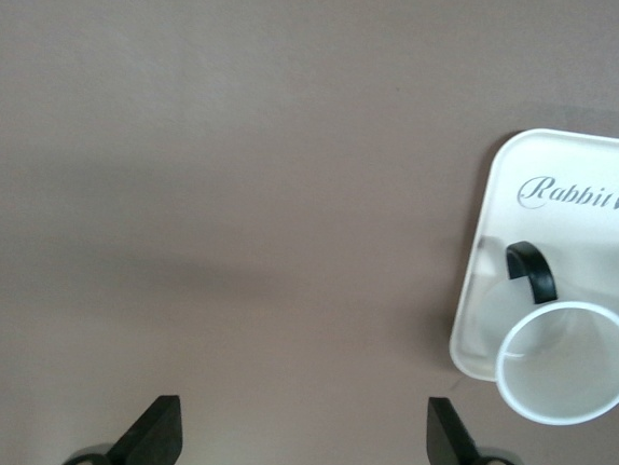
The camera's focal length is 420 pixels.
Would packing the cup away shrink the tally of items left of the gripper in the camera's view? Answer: no
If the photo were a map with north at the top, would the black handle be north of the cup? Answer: yes
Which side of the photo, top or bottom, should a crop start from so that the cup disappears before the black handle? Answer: bottom
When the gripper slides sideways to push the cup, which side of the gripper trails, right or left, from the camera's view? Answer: left
